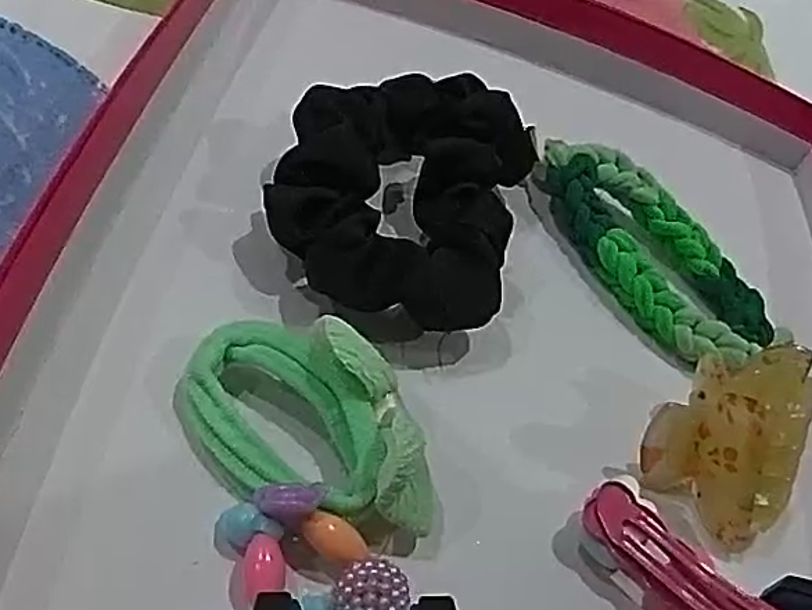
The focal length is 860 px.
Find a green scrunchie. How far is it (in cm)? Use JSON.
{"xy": [324, 365], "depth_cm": 16.2}
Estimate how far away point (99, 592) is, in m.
0.138
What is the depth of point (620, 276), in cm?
20.8
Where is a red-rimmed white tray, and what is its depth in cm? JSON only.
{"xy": [32, 591], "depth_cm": 13.4}
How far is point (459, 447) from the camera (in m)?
0.175
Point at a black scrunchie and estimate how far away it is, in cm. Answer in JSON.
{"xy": [463, 128], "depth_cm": 20.1}
